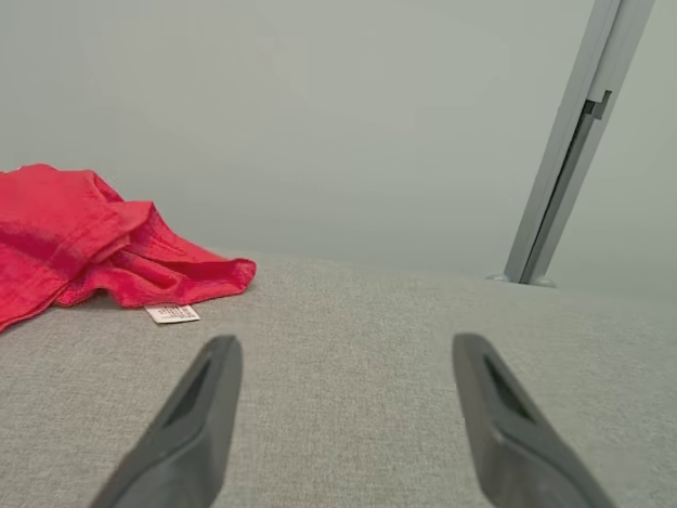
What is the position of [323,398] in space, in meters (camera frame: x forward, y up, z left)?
(0.270, -0.075, 0.007)

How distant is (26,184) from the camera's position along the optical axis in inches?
13.47

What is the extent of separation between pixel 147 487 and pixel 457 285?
0.385 m

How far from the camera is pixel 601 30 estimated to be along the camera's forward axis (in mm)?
636

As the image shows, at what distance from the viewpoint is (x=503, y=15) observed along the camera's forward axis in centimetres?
62.6

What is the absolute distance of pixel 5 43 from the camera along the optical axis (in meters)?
0.642

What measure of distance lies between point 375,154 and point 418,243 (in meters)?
0.139

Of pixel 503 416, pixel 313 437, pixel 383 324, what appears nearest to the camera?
pixel 503 416

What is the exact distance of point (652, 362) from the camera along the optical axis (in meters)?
0.348

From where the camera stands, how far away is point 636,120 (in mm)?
680

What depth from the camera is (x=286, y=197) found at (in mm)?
720

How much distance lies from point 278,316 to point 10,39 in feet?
1.738

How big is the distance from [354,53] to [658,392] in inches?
19.36

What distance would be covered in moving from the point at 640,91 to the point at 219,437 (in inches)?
29.09

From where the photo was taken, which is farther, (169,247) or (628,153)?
(628,153)

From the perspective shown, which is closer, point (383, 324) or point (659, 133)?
point (383, 324)

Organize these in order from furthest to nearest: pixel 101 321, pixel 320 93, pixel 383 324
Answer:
pixel 320 93
pixel 383 324
pixel 101 321

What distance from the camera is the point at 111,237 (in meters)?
0.322

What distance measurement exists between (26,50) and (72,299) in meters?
0.460

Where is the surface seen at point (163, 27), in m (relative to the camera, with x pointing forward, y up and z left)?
(0.635, 0.253, 0.195)

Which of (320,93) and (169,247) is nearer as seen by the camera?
(169,247)

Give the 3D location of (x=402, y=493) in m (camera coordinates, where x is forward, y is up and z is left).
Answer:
(0.220, -0.104, -0.028)

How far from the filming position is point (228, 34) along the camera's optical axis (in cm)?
63.8
